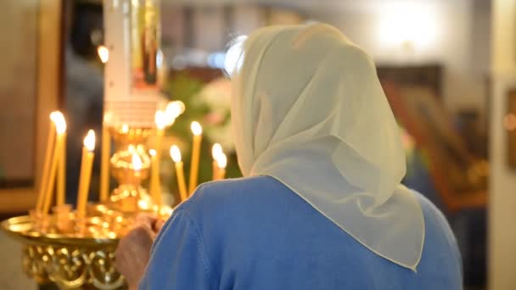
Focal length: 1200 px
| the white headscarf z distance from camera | 180 cm |
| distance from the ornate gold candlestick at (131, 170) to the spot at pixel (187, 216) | 28 cm |
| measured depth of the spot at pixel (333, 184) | 181 cm |
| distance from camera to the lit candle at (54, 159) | 199 cm |
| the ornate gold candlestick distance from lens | 200 cm |
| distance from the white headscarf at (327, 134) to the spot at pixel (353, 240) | 16 cm |
